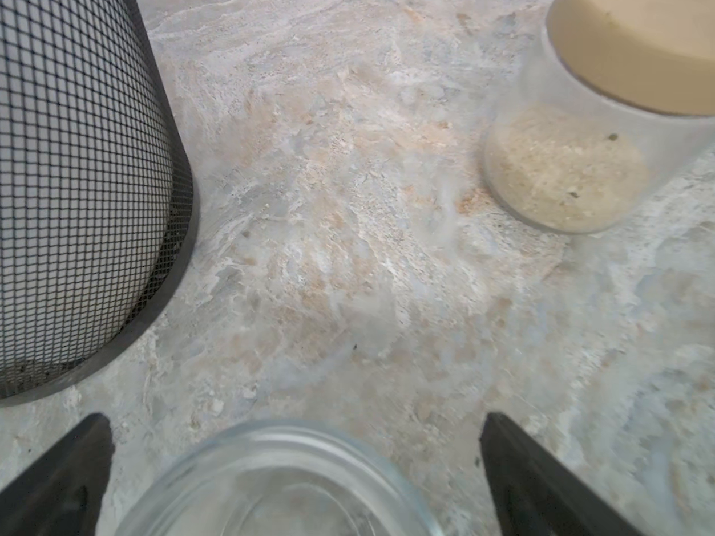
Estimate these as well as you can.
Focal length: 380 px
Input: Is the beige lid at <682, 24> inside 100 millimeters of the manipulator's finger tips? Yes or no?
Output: no
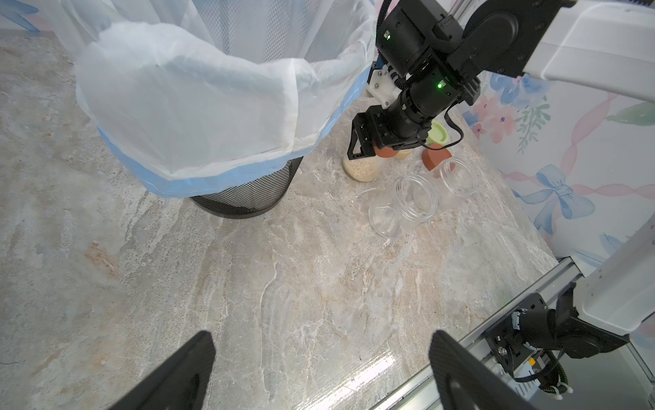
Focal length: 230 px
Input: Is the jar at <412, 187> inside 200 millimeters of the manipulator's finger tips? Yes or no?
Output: no
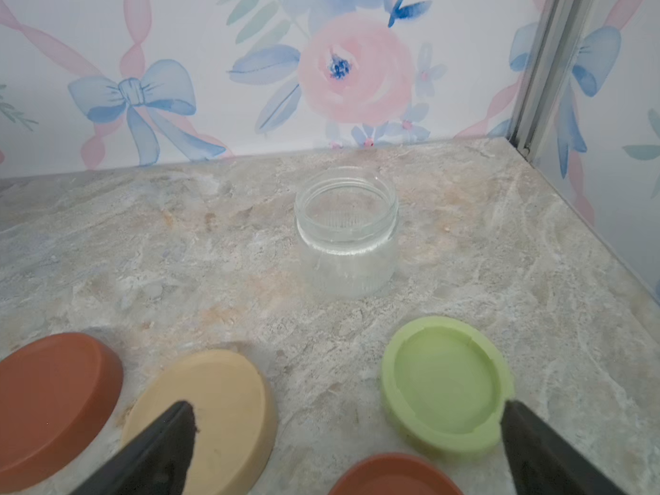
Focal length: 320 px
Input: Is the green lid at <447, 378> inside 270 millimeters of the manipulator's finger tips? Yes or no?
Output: yes
